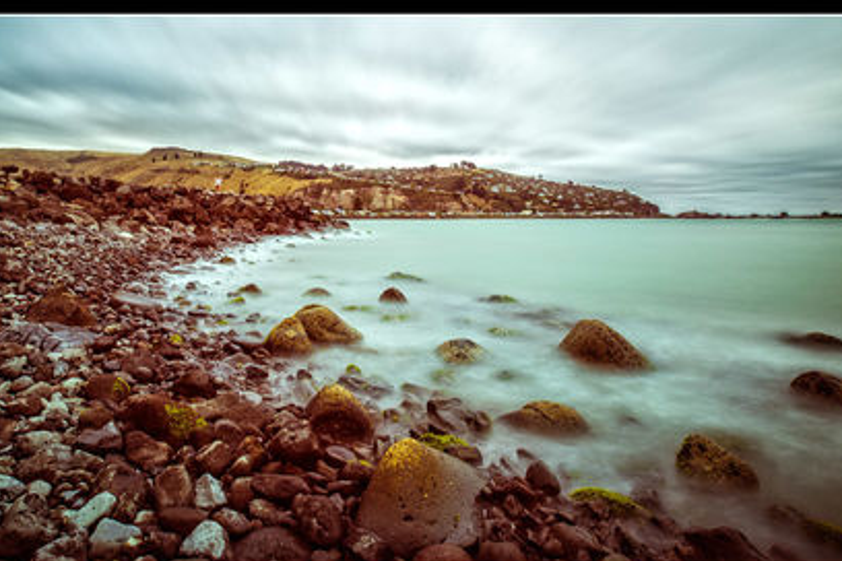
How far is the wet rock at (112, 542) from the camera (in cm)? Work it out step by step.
Edges: (88, 539), (143, 539)
Actual size: about 23.0 cm
Size in pixels = 143 - 88 = 55 px
Focal length: about 380 px
Distance from the camera = focal length * actual size / size in pixels = 380 * 23.0 / 55 = 158.9 cm
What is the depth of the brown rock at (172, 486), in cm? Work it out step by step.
Edges: (173, 464), (173, 507)
Actual size: about 21.5 cm
Size in pixels = 507 - 464 = 43 px
Distance from the camera = focal length * actual size / size in pixels = 380 * 21.5 / 43 = 190.0 cm
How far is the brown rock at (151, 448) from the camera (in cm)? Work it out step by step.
Edges: (124, 438), (171, 459)
Actual size: about 29.6 cm
Size in pixels = sqrt((171 - 124)^2 + (459 - 438)^2) = 51 px
Distance from the camera = focal length * actual size / size in pixels = 380 * 29.6 / 51 = 220.5 cm
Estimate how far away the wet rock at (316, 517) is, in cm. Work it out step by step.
Edges: (295, 517), (345, 517)
Actual size: about 23.8 cm
Size in pixels = 345 - 295 = 50 px
Distance from the camera = focal length * actual size / size in pixels = 380 * 23.8 / 50 = 180.9 cm
